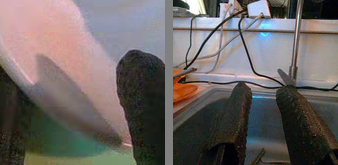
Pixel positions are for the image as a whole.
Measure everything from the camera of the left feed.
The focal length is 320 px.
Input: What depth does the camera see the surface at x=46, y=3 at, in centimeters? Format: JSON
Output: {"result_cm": 10.6}
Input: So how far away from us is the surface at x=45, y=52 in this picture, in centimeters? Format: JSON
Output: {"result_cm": 9.3}
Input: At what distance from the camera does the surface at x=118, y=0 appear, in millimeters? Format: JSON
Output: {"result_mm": 128}
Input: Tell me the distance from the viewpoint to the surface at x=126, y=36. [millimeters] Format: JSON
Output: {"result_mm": 130}
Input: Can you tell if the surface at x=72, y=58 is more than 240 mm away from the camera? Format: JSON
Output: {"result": false}
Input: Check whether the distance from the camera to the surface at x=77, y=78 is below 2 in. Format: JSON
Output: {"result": false}
